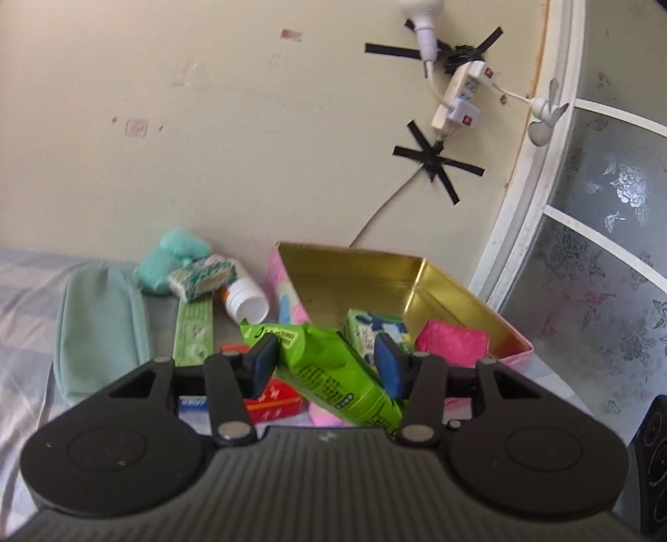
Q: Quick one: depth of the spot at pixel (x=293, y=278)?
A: Estimated at 52.2 cm.
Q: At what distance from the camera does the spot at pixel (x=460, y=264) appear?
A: Looks like 69.6 cm.
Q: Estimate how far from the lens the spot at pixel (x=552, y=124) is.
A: Somewhere near 39.3 cm.
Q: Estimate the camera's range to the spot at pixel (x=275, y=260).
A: 44.3 cm from the camera.
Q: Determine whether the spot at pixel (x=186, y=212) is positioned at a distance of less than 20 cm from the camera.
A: no
